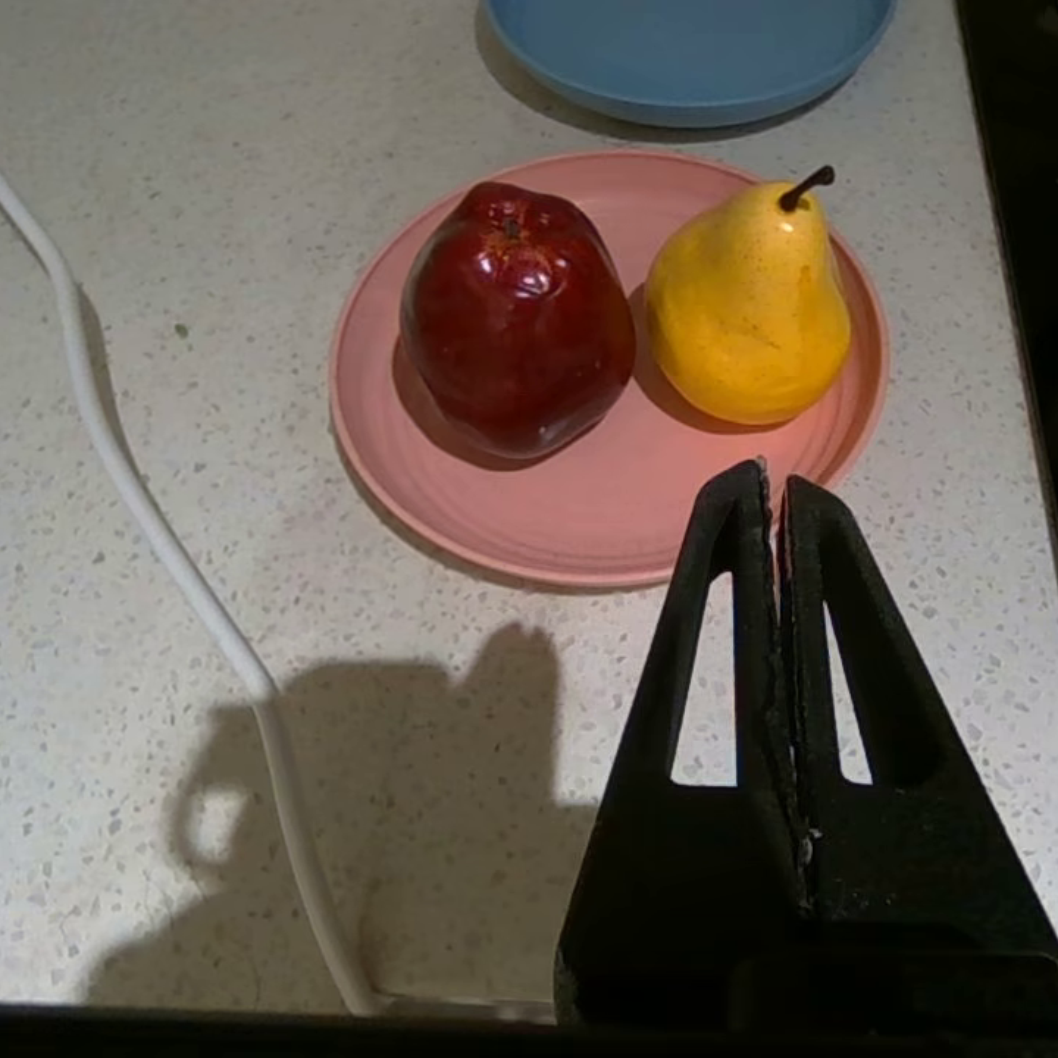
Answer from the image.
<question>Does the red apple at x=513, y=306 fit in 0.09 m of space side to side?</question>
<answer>Yes.</answer>
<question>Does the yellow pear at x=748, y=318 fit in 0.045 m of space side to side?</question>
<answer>No.</answer>
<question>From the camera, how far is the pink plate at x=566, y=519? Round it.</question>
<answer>32 cm.</answer>
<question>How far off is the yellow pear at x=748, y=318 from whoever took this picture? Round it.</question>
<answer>29 cm.</answer>
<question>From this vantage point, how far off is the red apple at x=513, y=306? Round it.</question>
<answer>27 cm.</answer>
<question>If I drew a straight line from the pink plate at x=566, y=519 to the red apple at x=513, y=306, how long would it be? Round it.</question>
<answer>8 cm.</answer>
